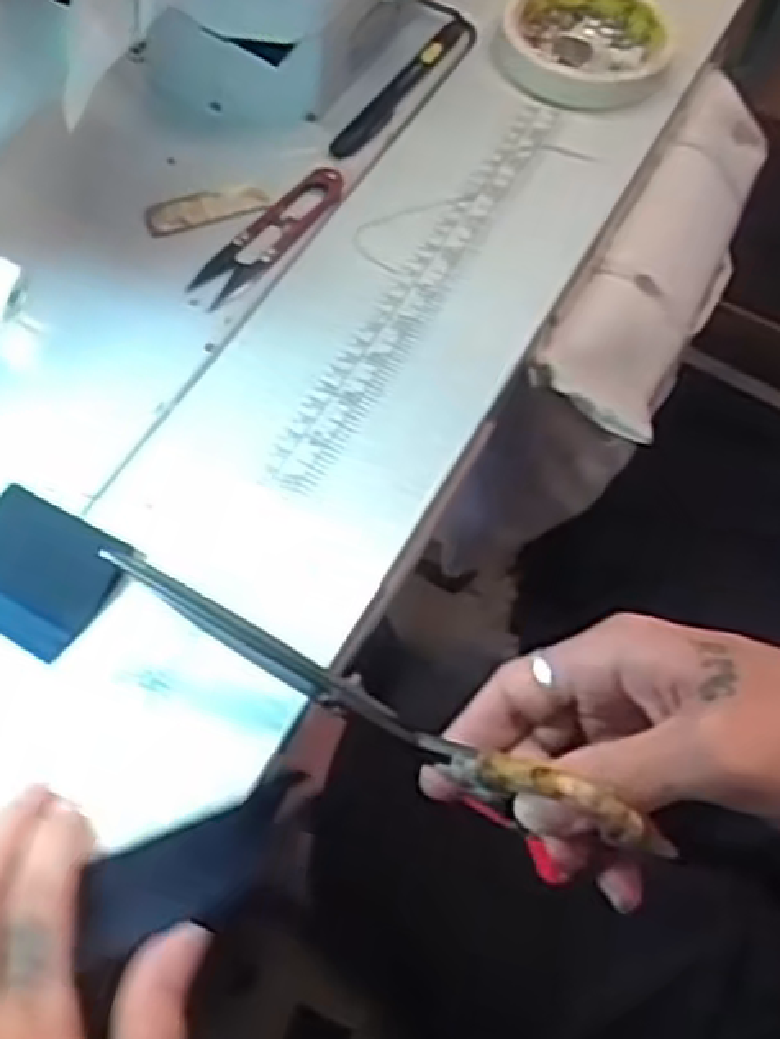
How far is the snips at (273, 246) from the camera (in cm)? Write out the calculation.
Edge pixels: (193, 304), (342, 173)
Actual span across the line of sight ≈ 9.5 cm
Span in the image = √((342 - 193)² + (304 - 173)²) = 198 px
Focal length ≈ 1150 px
Depth = focal length × actual span / span in the image = 1150 × 9.5 / 198 = 55.2 cm
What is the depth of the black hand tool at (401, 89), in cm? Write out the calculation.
Edge pixels: (465, 22), (334, 158)
Actual span across the line of sight ≈ 10.2 cm
Span in the image = √((465 - 334)² + (158 - 22)²) = 189 px
Depth = focal length × actual span / span in the image = 1150 × 10.2 / 189 = 62.1 cm
